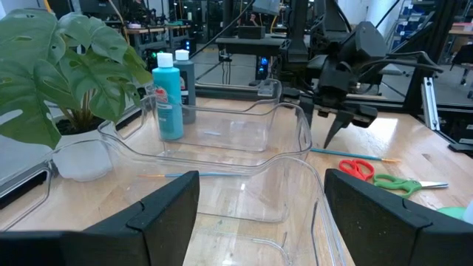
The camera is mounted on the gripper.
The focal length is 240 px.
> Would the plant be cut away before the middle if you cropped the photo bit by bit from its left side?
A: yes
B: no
A
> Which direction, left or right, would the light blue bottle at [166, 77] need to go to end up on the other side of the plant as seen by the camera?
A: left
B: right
A
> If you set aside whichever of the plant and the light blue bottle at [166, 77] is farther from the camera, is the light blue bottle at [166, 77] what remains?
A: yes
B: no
B
